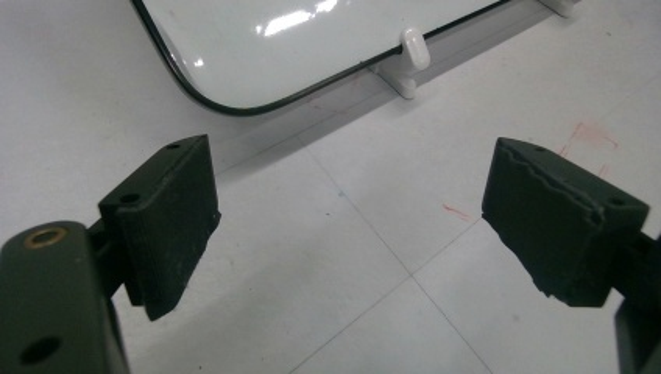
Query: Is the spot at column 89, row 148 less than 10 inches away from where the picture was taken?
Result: Yep.
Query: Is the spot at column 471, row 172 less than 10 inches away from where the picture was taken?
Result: Yep.
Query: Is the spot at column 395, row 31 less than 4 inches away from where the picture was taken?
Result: Nope.
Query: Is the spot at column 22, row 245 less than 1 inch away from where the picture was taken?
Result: Nope.
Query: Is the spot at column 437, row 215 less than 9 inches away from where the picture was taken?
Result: Yep.
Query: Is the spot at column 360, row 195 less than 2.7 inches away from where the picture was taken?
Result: Nope.
